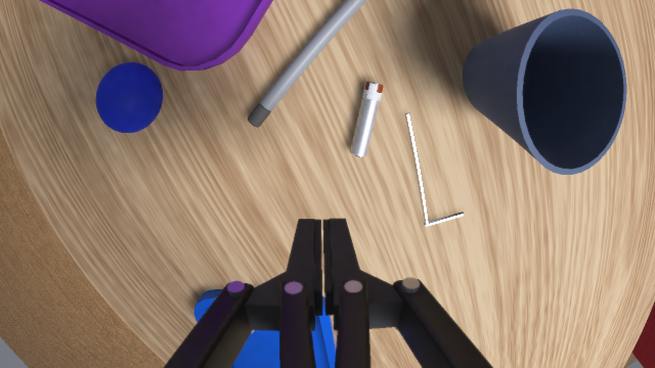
the point at (168, 108) distance from the battery at (366, 119) (millimetres): 126
the battery at (366, 119) range from camera (millimetres): 174
more distant of the pen at (303, 60) / the hex key at (421, 179): hex key
